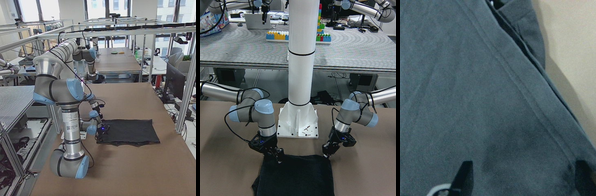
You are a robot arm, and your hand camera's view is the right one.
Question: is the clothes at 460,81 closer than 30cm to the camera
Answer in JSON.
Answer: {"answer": true}

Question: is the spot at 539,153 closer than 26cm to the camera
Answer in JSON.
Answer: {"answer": true}

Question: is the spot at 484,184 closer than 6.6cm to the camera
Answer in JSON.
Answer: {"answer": false}

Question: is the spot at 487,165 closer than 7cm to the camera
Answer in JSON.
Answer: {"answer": false}

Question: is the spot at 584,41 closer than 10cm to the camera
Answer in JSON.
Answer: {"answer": false}

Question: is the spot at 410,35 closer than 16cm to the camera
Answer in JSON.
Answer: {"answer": false}

